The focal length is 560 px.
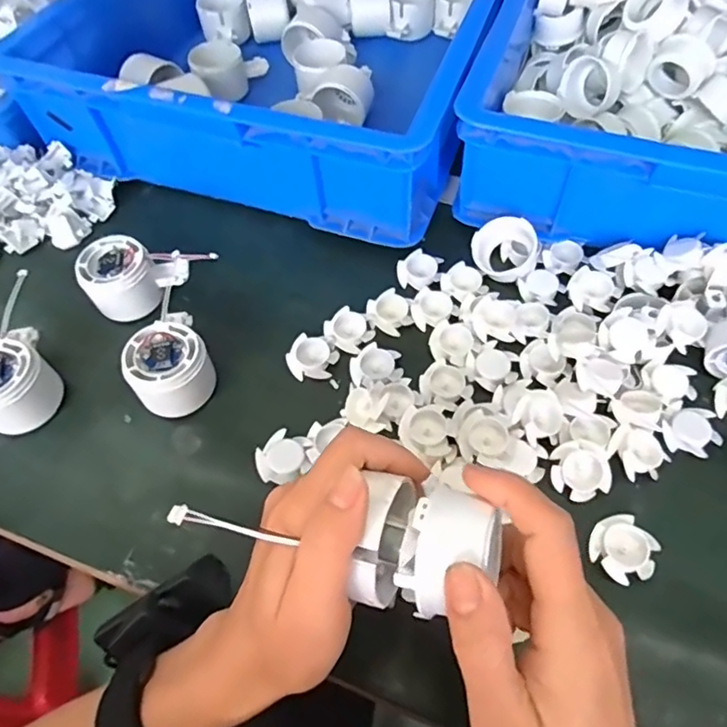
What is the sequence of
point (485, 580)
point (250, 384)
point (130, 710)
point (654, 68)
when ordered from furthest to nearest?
point (654, 68), point (250, 384), point (130, 710), point (485, 580)

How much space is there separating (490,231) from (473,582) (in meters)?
0.350

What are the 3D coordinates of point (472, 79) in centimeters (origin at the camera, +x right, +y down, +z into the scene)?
(8.9, -23.1, 44.6)

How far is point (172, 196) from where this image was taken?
57.8cm

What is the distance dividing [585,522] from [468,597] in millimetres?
210

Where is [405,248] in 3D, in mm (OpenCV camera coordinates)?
(39, -104, 505)

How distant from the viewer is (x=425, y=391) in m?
0.435

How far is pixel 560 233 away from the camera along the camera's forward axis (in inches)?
19.49

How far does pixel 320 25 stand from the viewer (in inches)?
25.77

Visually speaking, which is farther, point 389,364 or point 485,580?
point 389,364

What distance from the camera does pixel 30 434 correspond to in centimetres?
44.8

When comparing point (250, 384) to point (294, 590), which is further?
point (250, 384)

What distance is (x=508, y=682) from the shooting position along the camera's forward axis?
0.655ft

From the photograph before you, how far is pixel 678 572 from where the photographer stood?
0.364m

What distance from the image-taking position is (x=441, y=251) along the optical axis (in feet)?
1.639

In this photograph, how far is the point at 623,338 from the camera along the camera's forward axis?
428mm

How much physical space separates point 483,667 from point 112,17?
2.296ft

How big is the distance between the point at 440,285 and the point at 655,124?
264 mm

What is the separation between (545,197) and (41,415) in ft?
1.445

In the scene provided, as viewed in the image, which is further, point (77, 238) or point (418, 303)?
point (77, 238)

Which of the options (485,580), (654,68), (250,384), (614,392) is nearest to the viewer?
(485,580)

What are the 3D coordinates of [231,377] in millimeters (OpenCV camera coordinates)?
(-106, 11, 458)

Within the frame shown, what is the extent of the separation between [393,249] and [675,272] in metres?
0.237
